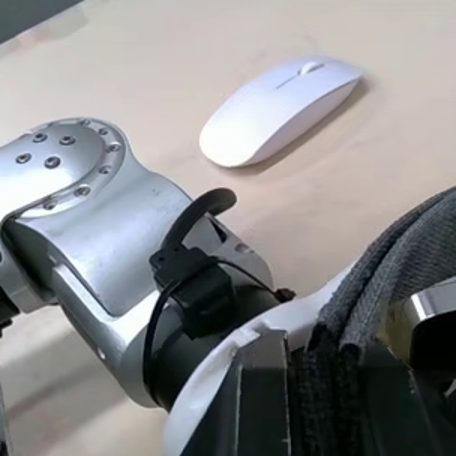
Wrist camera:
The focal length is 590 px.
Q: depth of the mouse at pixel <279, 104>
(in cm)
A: From the lens, the mouse at pixel <279, 104> is about 35.5 cm away.
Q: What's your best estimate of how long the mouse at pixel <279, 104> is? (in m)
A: The real-world length of the mouse at pixel <279, 104> comes to approximately 0.104 m.
